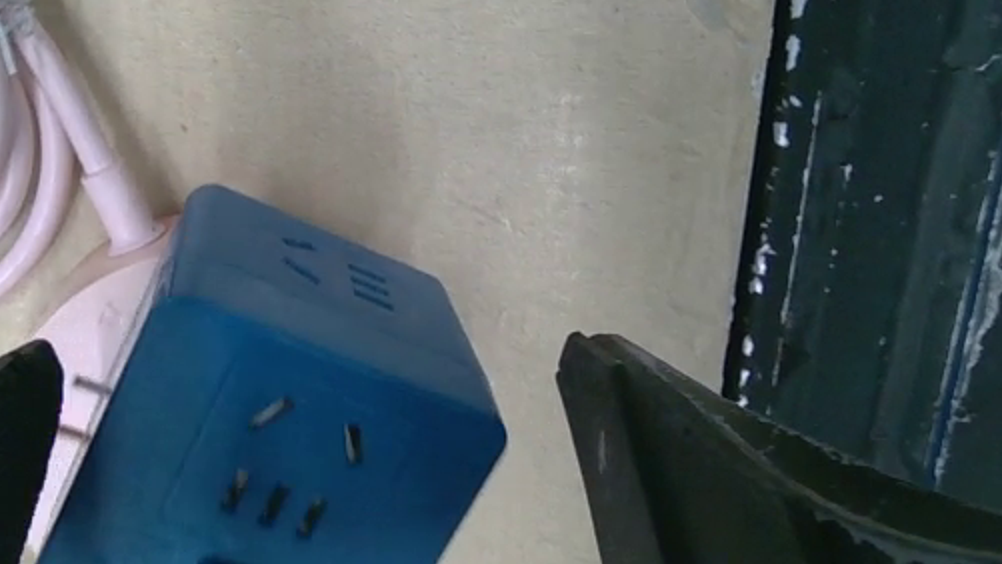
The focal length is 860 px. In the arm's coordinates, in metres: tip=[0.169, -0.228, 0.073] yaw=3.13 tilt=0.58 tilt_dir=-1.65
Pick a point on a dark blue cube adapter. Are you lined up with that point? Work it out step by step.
Dark blue cube adapter: at (305, 439)
Going straight down, the gripper lands at: (327, 348)
Offset right in the image: about -0.003 m
Offset up in the image: about -0.005 m
Image right, in the arm's axes = (cos(yaw), sin(yaw)) = (cos(3.13), sin(3.13)) = (-1.000, 0.012)
Image up, in the arm's axes = (-sin(yaw), cos(yaw)) = (-0.012, -1.000)
Move = offset right * image right + offset up * image up = -0.003 * (-1.000, 0.012) + (-0.005) * (-0.012, -1.000) = (0.003, 0.005) m
Goal = tip + move = (0.169, -0.228) + (0.003, 0.005) = (0.172, -0.223) m
Length of the move = sqrt(0.003^2 + 0.005^2) = 0.006 m
Lined up (within 0.02 m)? 0.006 < 0.02, so yes
